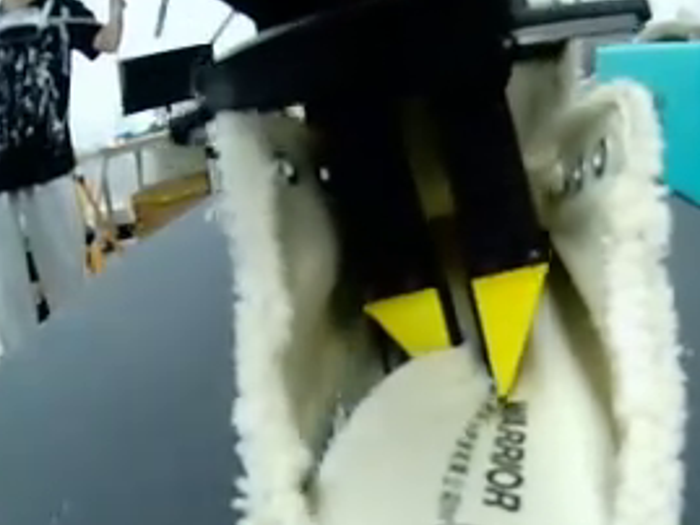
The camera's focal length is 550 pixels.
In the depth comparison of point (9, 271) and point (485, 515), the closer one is point (485, 515).
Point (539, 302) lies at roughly 14.6 centimeters from the camera.
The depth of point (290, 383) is 10.4 centimeters.
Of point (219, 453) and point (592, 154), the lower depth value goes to point (592, 154).
